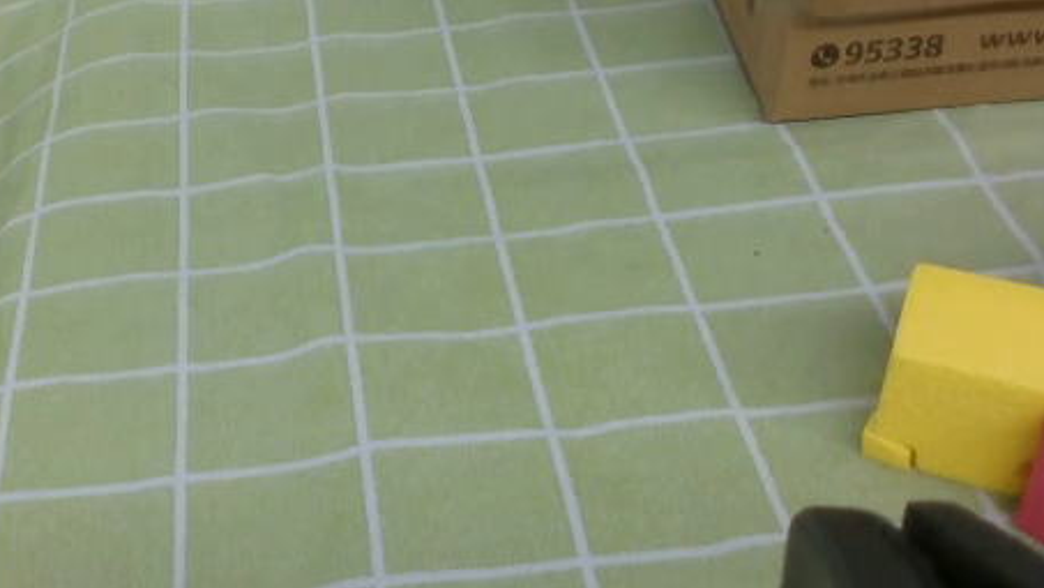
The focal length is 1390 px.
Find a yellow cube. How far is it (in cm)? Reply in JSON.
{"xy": [971, 386], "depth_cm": 31.8}
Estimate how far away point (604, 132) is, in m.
0.453
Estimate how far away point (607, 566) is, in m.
0.326
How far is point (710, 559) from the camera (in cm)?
32.5
